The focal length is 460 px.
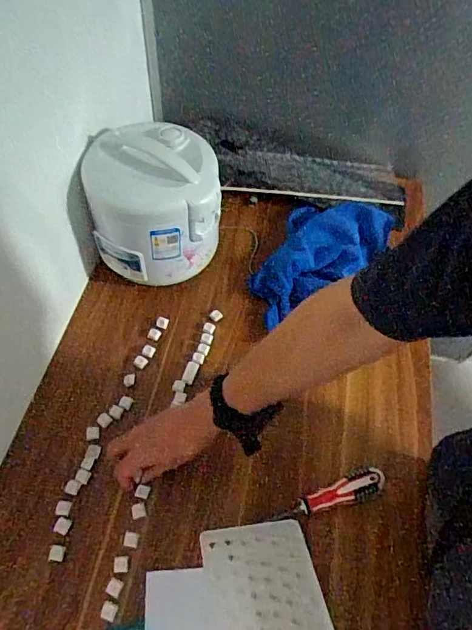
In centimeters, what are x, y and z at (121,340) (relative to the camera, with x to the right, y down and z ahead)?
(-19.3, 4.4, 77.6)

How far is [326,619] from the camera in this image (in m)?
0.510

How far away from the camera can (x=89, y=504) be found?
0.612 meters

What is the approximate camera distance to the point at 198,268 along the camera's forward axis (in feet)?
2.610

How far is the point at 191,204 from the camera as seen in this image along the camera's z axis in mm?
674

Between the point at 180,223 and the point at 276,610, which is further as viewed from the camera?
the point at 180,223

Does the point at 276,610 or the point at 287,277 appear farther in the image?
the point at 287,277

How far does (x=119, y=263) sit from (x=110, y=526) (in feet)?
1.312

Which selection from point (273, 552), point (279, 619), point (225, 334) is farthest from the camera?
point (225, 334)

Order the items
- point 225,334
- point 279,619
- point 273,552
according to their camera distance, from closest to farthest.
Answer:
point 279,619 < point 273,552 < point 225,334

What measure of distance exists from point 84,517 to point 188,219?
17.22 inches

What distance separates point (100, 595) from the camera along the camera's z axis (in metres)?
0.563

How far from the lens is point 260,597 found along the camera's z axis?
1.722 ft

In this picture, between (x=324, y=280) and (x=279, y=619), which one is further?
(x=324, y=280)

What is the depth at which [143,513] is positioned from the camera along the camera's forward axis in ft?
1.999

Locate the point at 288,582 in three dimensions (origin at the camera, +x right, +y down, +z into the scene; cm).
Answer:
(6.1, 31.2, 53.7)

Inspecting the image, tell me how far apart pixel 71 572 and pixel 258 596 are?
9.22 inches

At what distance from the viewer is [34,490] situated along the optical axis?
626 mm

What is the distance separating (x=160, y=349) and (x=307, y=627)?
428 millimetres

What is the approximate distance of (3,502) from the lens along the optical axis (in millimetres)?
613

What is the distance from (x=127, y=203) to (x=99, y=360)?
0.261 metres

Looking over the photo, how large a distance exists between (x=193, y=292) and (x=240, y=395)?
348 mm

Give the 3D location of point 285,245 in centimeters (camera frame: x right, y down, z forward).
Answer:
(9.2, -12.9, 85.2)
